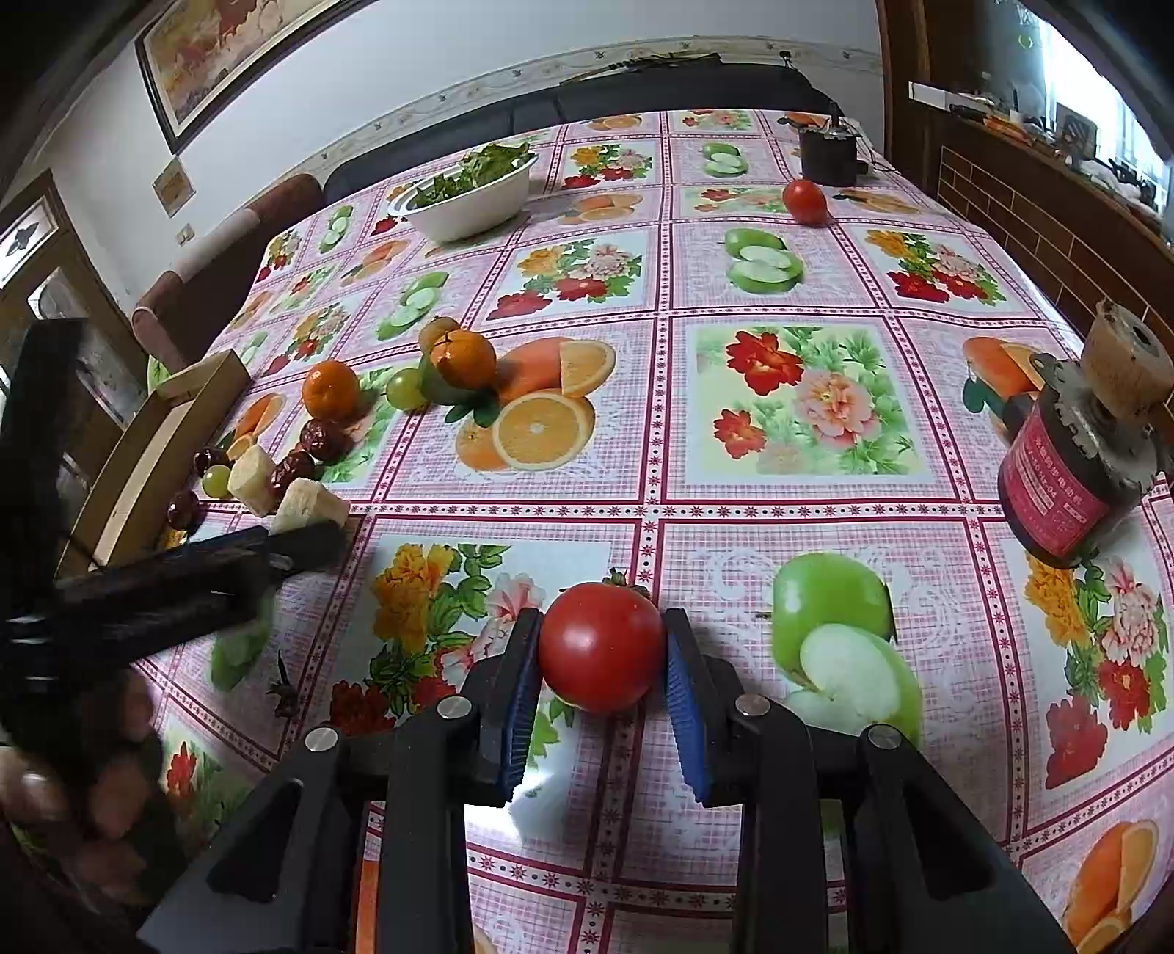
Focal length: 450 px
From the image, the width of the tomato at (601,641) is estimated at 3.0 cm.
